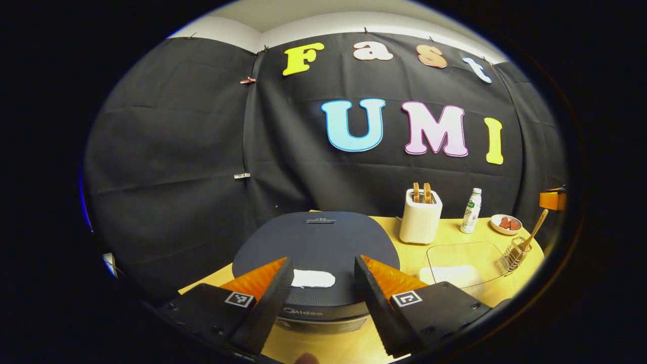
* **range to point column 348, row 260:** 6.5 in
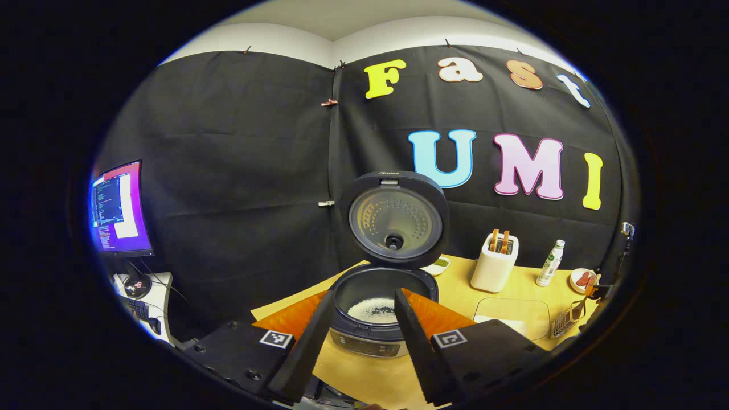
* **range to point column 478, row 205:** 27.7 in
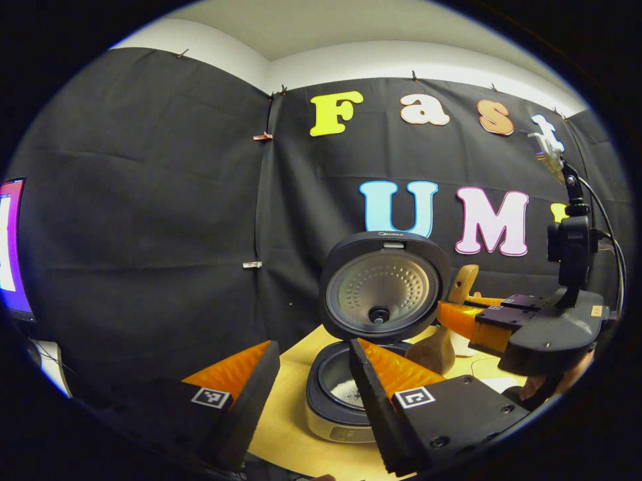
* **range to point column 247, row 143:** 35.7 in
